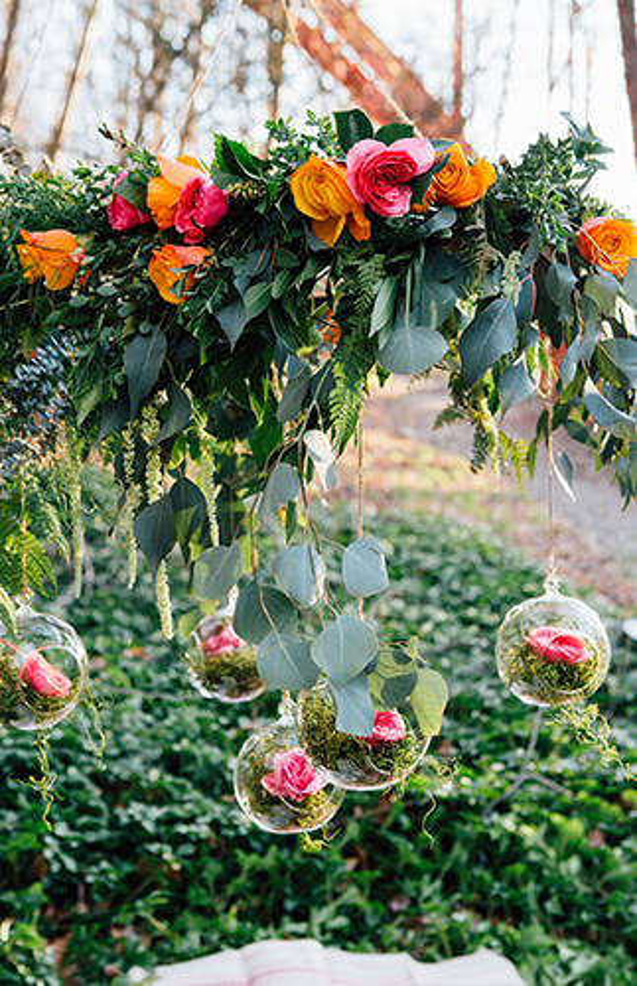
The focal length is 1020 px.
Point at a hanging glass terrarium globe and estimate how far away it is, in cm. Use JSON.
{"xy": [283, 781], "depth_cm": 93.5}
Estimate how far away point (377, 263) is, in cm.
79.0
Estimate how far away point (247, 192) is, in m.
0.816
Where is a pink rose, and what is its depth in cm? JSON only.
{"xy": [387, 172], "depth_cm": 76.4}
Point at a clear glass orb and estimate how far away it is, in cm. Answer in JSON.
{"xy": [553, 649], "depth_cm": 96.0}
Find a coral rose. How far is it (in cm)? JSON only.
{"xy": [328, 200], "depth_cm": 77.7}
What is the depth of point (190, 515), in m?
0.837
